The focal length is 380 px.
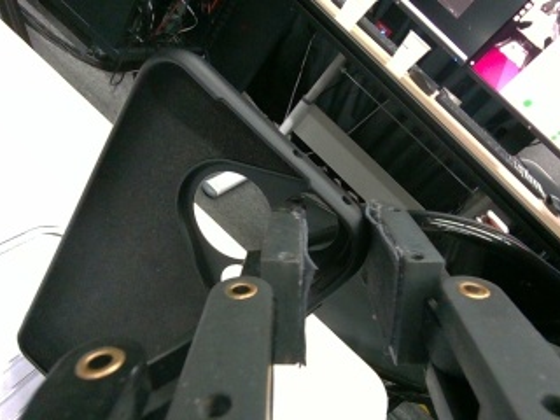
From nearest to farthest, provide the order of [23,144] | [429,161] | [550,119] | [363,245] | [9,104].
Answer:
[363,245]
[23,144]
[9,104]
[550,119]
[429,161]

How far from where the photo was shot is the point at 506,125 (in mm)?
1431

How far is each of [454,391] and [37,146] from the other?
30.3 cm

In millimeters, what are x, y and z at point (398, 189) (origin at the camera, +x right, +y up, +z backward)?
(479, 81, -1510)

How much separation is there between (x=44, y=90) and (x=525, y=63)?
1.323 metres

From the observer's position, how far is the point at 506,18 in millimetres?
1130

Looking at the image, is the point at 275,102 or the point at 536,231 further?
the point at 275,102

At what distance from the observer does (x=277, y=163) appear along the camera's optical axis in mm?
90

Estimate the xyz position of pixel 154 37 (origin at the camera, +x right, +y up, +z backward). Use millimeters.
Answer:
(-531, 736, -1650)

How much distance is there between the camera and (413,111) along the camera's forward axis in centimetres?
82.2

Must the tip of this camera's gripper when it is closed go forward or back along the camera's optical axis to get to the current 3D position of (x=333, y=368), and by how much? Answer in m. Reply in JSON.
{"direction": "forward", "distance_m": 0.207}

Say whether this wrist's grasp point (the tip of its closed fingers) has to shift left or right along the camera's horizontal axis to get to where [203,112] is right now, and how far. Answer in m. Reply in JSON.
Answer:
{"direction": "left", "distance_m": 0.033}

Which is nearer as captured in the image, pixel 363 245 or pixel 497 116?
pixel 363 245

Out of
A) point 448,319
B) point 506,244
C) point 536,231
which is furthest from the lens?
point 536,231

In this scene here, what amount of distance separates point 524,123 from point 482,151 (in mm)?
388

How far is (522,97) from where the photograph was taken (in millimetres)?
1185

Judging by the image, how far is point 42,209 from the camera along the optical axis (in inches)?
9.57

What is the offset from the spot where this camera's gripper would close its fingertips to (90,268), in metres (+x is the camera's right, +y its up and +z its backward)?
(-0.079, -0.013, -0.019)

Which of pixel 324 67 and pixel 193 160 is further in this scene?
pixel 324 67

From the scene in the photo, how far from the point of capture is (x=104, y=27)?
56.85 inches

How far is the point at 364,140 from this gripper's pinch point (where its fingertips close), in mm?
1616

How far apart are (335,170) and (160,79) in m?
1.522

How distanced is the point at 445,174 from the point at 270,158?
1.706m

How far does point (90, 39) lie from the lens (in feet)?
4.836

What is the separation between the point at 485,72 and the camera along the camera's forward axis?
1207 millimetres

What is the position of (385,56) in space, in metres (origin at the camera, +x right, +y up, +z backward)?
(0.306, 0.440, -1.072)

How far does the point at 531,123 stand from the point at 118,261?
142.3cm
